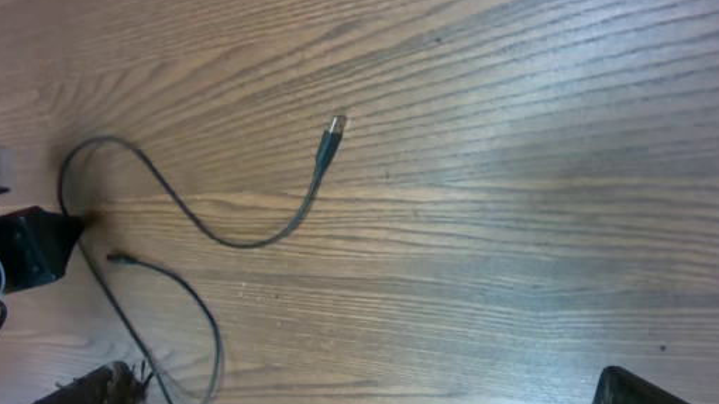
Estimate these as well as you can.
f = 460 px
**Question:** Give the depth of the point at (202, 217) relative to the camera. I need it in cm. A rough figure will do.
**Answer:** 43 cm

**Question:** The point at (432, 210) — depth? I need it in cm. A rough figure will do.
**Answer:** 33 cm

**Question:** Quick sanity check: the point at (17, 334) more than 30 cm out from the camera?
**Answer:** Yes

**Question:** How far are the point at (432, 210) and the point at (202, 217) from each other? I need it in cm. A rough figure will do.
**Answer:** 22 cm

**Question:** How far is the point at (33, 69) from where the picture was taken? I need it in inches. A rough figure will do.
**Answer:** 19 in

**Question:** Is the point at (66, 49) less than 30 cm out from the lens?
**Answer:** No

